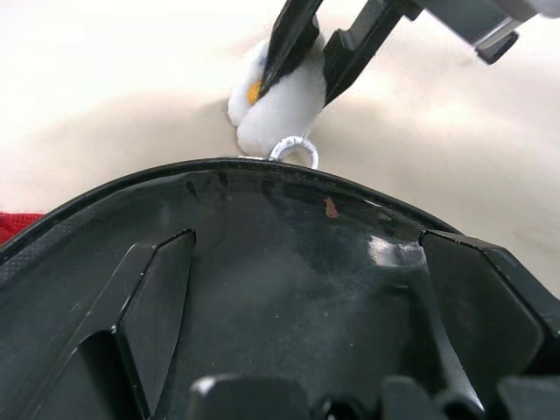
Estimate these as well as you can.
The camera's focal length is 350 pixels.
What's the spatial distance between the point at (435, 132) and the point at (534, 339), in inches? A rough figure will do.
6 inches.

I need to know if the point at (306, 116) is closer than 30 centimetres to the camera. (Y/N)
Y.

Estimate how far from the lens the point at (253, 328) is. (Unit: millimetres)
96 millimetres.

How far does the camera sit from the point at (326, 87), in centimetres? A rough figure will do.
15 centimetres.

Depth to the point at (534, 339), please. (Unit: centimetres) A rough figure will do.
6 centimetres.

